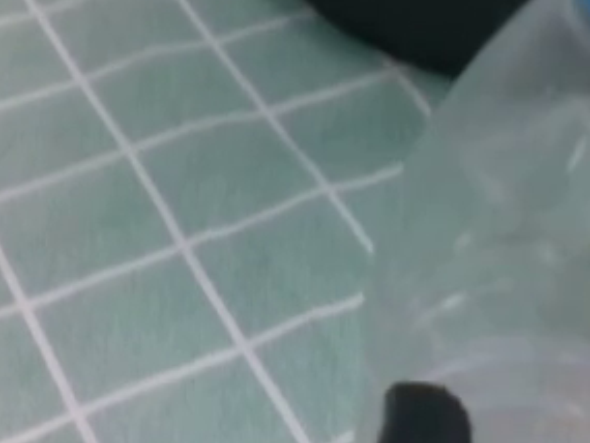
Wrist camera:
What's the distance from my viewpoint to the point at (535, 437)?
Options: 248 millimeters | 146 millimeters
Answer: 146 millimeters
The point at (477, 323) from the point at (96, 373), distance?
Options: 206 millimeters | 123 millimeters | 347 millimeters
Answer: 206 millimeters
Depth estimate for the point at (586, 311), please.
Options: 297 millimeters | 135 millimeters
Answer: 135 millimeters
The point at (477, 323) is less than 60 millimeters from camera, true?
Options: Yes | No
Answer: No
